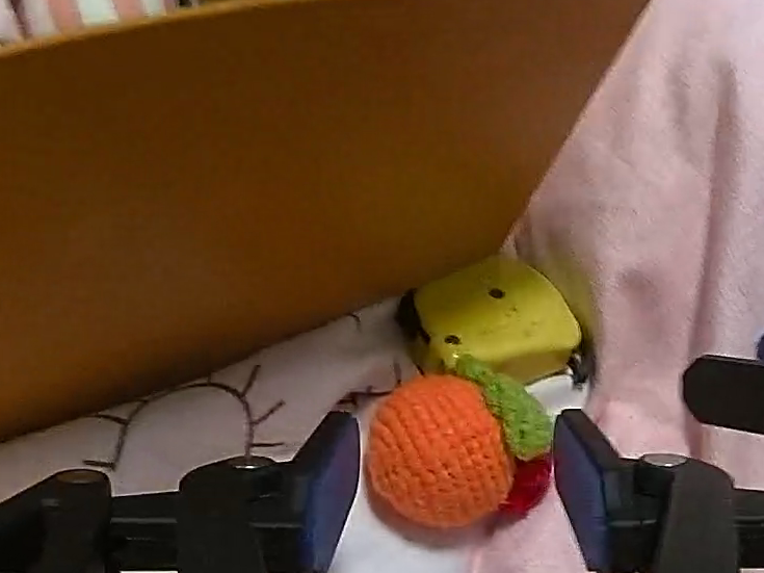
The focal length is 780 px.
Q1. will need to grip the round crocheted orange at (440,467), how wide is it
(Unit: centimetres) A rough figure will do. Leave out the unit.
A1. 4

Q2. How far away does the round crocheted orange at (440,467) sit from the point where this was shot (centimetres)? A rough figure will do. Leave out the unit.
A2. 19

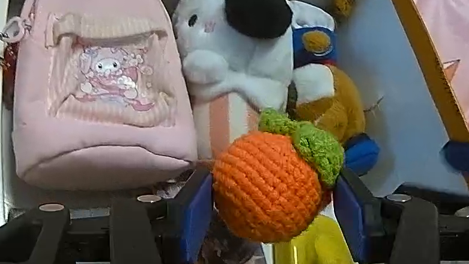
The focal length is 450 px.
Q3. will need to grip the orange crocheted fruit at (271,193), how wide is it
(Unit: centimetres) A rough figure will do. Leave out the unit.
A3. 3

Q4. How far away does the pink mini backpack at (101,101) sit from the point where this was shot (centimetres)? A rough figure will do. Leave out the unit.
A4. 19

